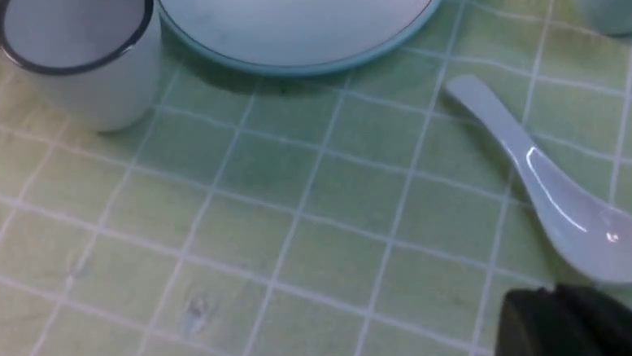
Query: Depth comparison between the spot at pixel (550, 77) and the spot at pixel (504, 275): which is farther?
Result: The spot at pixel (550, 77)
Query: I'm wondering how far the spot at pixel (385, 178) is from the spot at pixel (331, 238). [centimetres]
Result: 4.4 cm
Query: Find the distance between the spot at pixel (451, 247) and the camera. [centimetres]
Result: 36.2 cm
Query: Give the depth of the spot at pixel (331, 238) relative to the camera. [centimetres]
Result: 36.8 cm
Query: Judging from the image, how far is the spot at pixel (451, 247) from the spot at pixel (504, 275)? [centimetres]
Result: 2.7 cm
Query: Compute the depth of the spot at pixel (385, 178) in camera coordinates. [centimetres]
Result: 38.2 cm
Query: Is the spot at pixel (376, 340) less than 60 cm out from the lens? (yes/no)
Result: Yes
